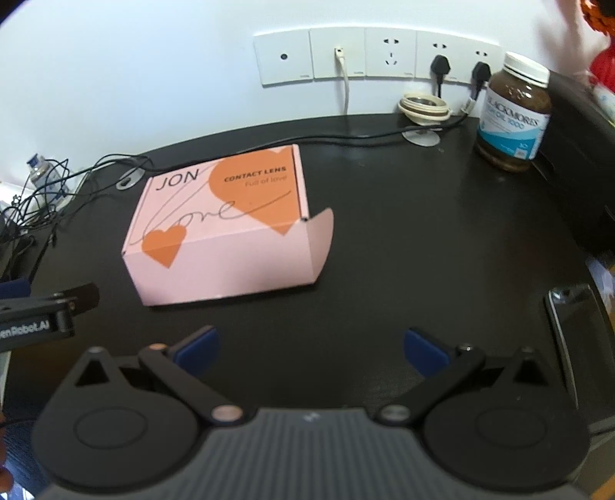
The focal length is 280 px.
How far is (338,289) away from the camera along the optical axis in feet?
0.777

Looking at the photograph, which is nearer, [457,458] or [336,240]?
[457,458]

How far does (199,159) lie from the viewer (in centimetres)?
38.2

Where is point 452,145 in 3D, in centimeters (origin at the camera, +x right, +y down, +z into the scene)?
(20.6, -16.9, 35.1)

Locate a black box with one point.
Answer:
[580,162]

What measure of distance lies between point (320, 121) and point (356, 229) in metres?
0.233

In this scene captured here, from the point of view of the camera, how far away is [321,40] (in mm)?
319

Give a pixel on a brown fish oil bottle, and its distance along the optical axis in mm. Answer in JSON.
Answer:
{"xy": [513, 115], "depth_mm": 249}

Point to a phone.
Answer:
(577,335)

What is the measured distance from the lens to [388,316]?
0.218m

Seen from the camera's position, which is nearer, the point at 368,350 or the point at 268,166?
the point at 368,350

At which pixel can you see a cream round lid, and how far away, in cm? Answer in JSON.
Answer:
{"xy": [423, 108], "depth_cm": 35.0}

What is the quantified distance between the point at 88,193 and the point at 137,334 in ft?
1.119

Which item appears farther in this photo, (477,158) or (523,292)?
(477,158)

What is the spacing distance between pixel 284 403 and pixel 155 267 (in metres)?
0.151

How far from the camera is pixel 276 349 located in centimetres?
21.1

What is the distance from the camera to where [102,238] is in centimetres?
31.0

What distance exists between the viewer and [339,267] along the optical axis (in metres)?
0.249

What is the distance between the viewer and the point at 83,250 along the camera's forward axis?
303 millimetres

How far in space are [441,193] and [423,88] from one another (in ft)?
0.732

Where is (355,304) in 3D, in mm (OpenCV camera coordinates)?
(37, 34, 227)
